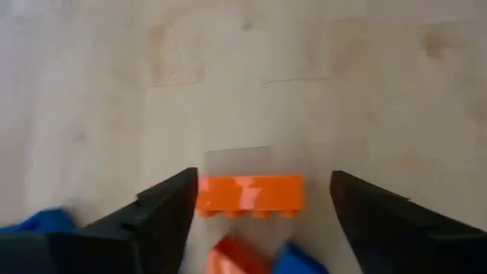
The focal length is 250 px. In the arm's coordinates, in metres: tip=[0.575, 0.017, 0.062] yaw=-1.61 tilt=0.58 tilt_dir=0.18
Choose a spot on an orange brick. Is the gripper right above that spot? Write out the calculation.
Orange brick: pixel (249, 192)
Spot straight below the gripper: (271, 184)
Offset right in the picture ≈ -0.013 m
Offset up in the picture ≈ -0.005 m
Picture right, in the arm's axes = (cos(yaw), sin(yaw)) = (cos(-1.61), sin(-1.61)) = (-0.039, -0.999)
Picture up, in the arm's axes = (-sin(yaw), cos(yaw)) = (0.999, -0.039)
Move = offset right × picture right + offset up × picture up = -0.013 × (-0.039, -0.999) + (-0.005) × (0.999, -0.039) = (-0.004, 0.013) m
New position = tip + move = (0.575, 0.017) + (-0.004, 0.013) = (0.571, 0.030) m
Distance to move = √((-0.004)² + 0.013²) = 0.014 m
Lined up (within 0.02 m)? 0.014 < 0.02, so yes
